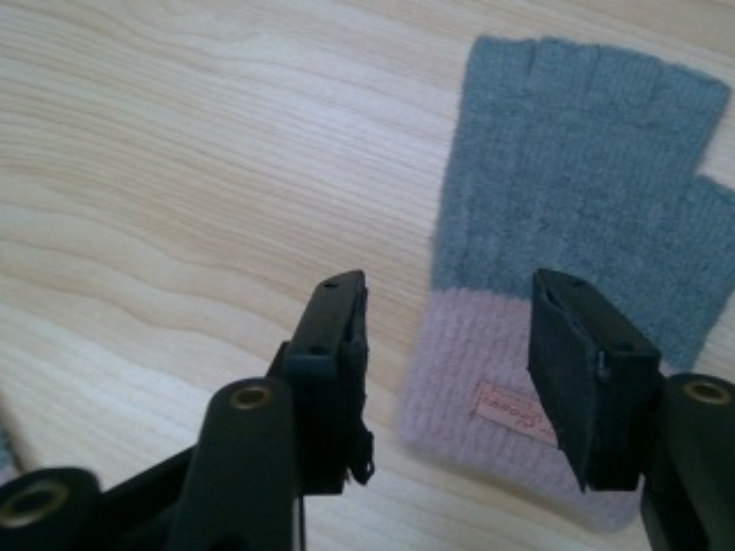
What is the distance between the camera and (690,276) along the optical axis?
0.506ft

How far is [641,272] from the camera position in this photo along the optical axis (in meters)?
0.155

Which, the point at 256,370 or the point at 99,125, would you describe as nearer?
the point at 256,370

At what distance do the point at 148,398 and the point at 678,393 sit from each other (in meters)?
0.184

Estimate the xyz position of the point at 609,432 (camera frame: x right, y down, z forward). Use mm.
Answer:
(36, 23, 70)

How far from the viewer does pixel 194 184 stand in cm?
20.9

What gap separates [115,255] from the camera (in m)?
0.211

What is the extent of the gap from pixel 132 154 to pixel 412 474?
17.2cm

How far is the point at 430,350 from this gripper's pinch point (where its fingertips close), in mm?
62

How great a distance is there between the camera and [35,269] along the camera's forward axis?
21.8 cm

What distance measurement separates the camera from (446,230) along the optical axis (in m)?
0.176

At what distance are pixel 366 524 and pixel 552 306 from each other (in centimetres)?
11.8

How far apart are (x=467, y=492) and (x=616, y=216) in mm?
105

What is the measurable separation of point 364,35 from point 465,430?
15.8 centimetres

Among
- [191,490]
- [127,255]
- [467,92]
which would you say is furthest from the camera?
[127,255]

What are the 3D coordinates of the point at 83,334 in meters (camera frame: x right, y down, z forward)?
(-0.112, 0.023, 0.207)

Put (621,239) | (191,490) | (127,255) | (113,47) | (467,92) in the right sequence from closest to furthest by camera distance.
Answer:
(191,490) < (621,239) < (467,92) < (127,255) < (113,47)

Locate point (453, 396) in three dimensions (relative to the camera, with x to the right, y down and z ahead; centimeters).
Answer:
(2.9, 4.0, 16.3)

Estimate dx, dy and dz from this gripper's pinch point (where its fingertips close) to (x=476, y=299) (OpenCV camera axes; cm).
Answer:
(1.9, 0.0, 5.4)

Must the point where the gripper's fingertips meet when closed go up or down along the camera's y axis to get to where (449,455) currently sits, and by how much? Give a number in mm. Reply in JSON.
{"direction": "down", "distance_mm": 51}

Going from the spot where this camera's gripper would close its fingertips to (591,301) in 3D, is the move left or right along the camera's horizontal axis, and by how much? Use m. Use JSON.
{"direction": "right", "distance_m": 0.021}

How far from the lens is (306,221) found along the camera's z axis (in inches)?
7.65

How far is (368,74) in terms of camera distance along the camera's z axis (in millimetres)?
199

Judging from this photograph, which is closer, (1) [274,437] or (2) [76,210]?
(1) [274,437]

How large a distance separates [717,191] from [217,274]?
0.183 metres

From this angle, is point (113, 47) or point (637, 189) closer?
point (637, 189)

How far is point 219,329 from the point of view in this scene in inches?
7.65
